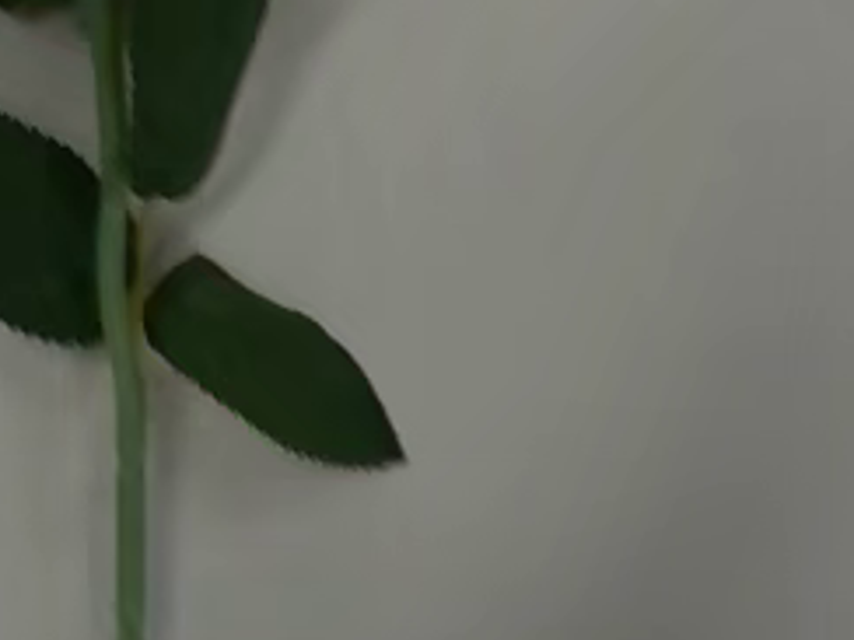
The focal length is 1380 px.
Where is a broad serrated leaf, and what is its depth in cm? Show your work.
Location: (29, 211)
Edges: (26, 127), (38, 337)
Size in the image = √((38 − 26)² + (337 − 127)²) = 210 px
Real size ≈ 4.0 cm
Depth = focal length × real size ÷ size in the image = 1380 × 4.0 ÷ 210 = 26.3 cm
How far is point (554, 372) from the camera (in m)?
0.285
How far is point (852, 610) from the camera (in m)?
0.290
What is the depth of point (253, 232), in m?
0.276
